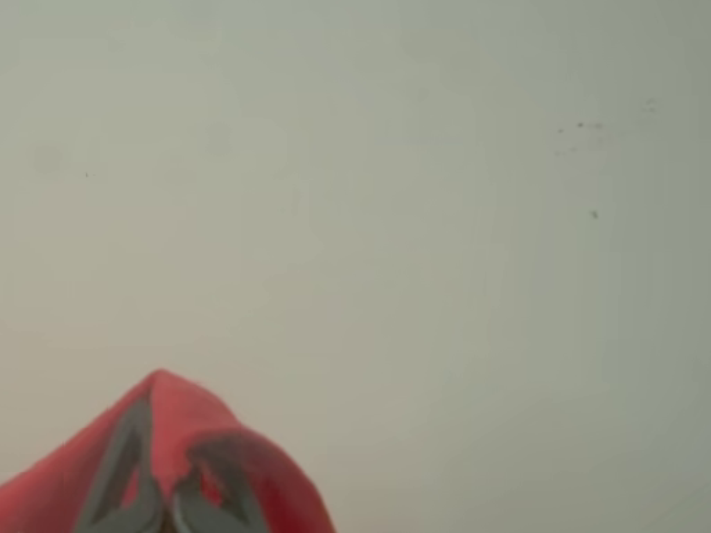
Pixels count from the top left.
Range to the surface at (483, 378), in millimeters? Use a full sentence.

The surface at (483, 378) is at a depth of 298 mm.

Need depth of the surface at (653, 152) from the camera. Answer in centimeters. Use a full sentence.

The z-distance from the camera to the surface at (653, 152) is 28.3 cm.

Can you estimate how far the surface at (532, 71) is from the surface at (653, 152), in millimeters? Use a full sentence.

The distance separating the surface at (653, 152) and the surface at (532, 71) is roughly 53 mm.

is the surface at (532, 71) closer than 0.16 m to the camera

Nope

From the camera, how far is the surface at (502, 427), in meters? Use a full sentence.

The range from the camera to the surface at (502, 427) is 0.297 m.

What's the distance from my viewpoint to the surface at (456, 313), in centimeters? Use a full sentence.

Measured from the camera, the surface at (456, 313) is 29.8 cm away.

